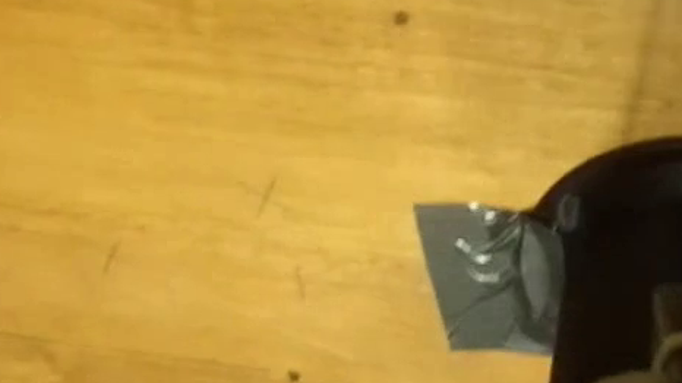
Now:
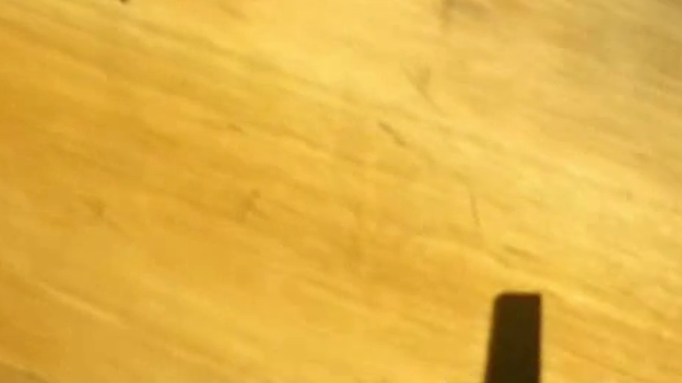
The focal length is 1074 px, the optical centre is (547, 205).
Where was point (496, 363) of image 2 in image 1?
on the gripper
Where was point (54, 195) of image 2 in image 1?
out of view
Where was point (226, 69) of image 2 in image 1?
out of view
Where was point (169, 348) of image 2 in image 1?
[20, 221]
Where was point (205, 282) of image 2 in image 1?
[29, 111]
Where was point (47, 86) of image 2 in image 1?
out of view
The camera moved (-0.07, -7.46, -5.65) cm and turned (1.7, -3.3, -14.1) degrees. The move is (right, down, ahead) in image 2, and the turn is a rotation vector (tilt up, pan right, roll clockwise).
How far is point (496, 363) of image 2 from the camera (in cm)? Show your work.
Match in image 1: it moves with the camera, so can't triangulate
Depth by eye ~ 14.2 cm
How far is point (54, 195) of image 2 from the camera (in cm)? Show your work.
Match in image 1: out of view, so can't triangulate
Depth by eye ~ 35.4 cm
